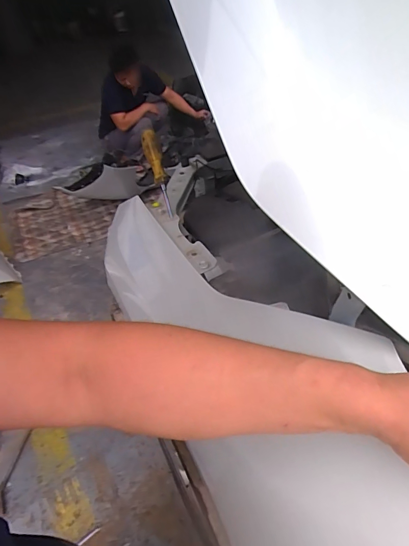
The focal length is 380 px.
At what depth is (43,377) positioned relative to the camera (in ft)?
0.879

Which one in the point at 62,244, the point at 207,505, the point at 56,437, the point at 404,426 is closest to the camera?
the point at 404,426

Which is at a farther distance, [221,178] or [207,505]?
[221,178]

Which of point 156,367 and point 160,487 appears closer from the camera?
point 156,367

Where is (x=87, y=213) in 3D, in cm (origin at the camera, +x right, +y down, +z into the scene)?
(-77.4, -39.3, 250.1)

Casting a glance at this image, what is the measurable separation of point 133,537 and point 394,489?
47.48 inches

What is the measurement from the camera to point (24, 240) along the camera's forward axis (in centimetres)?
233.0

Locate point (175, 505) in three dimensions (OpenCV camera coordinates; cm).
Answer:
(-9.6, 77.7, 126.3)

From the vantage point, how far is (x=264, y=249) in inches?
23.53

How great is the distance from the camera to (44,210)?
2.553 metres

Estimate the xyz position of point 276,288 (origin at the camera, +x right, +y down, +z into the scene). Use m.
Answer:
(0.116, 0.025, 0.609)

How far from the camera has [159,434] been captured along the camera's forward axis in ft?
0.964

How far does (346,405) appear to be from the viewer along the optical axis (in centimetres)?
25.4

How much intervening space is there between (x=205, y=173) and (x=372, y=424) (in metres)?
1.088

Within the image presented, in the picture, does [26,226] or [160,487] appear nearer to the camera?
[160,487]

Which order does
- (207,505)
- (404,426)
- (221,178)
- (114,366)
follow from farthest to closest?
(221,178) → (207,505) → (114,366) → (404,426)

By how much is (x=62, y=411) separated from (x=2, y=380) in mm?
52

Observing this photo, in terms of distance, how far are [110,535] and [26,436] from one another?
1.660ft

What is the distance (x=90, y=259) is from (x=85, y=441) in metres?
1.083

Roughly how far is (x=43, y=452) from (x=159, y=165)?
121.6 centimetres

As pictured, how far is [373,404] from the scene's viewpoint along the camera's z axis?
250 mm

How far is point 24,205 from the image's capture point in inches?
101.76

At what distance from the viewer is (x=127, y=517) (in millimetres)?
1269
